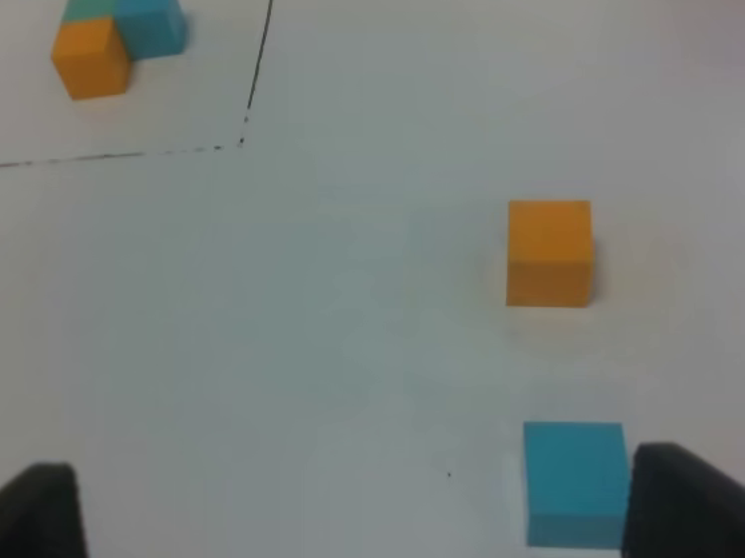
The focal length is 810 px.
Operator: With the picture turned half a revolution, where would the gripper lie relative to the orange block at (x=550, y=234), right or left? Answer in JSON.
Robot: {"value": "right"}
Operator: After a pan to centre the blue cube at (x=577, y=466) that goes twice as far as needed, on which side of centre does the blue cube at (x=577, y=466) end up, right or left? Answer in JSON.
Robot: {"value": "left"}
